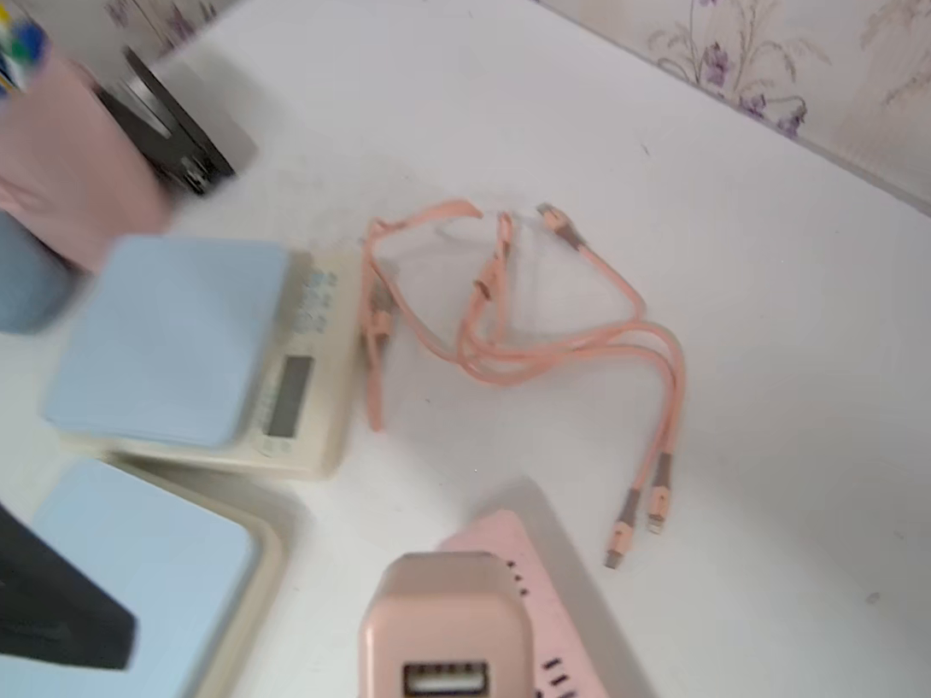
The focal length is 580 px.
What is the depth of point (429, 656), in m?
0.076
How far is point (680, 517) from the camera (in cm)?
28.2
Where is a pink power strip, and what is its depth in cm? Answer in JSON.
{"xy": [565, 675], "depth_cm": 24.7}
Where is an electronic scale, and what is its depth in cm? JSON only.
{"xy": [206, 372], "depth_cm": 32.1}
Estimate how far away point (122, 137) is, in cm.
38.2
